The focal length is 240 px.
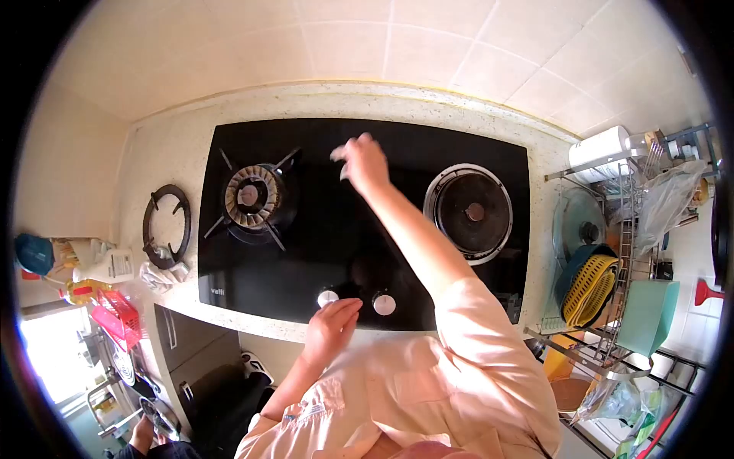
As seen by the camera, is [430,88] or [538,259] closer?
[430,88]

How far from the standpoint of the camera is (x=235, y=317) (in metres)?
0.466

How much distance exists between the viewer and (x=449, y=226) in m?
0.451

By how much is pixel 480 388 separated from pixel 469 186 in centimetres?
37.7

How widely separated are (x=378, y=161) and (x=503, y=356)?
1.157ft

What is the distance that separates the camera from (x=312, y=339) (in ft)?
1.116

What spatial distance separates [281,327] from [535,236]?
0.655 m

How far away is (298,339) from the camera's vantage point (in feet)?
1.536

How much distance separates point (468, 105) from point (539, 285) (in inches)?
19.44

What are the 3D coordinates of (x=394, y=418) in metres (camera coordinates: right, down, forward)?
(0.024, 0.201, 0.198)

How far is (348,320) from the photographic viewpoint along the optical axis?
0.359 metres

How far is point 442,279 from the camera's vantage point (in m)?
0.306

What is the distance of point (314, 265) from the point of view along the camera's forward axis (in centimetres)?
116.6

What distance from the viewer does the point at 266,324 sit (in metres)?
0.470

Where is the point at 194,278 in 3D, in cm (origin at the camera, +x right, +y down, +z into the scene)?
(-44.4, 11.0, 45.7)

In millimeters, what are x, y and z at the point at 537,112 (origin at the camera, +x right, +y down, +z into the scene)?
(438, -321, 440)

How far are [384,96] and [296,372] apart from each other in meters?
0.586

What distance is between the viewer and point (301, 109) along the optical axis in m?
0.476

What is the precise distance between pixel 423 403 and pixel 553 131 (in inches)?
29.04
